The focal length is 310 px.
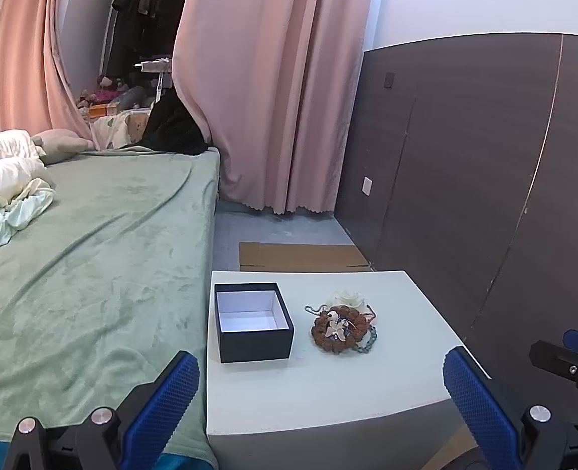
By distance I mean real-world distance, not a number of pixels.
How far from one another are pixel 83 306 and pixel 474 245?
3.545 ft

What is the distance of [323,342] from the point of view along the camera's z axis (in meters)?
0.461

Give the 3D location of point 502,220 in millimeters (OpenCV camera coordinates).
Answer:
(635, -55, 767)

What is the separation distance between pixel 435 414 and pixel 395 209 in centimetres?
114.2

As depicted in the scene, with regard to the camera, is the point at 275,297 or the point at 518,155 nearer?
the point at 275,297

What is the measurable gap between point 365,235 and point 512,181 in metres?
1.031

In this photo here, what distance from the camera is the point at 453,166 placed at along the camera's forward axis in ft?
3.299

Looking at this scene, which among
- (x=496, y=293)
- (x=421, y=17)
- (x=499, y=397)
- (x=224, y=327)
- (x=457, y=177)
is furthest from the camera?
(x=421, y=17)

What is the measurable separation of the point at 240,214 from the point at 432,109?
55.17 inches

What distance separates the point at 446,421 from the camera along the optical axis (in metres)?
0.405

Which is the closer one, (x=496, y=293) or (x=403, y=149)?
(x=496, y=293)

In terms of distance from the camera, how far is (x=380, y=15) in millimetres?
1633

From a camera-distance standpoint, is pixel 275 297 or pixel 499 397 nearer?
pixel 499 397

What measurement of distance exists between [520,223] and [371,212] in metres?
0.981

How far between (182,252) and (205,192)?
1.479 feet

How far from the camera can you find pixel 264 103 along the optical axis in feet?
5.689

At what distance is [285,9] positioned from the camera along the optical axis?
1.478 meters

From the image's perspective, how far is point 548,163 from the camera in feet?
1.937

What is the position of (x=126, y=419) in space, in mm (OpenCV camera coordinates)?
(-52, 54, 73)

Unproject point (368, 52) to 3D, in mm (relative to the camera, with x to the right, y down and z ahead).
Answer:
(475, -1186, 1695)

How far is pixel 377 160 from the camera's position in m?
1.601

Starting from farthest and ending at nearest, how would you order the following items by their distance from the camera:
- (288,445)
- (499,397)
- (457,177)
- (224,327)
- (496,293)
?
(457,177) → (496,293) → (224,327) → (288,445) → (499,397)

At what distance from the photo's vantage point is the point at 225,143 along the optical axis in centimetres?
181.5
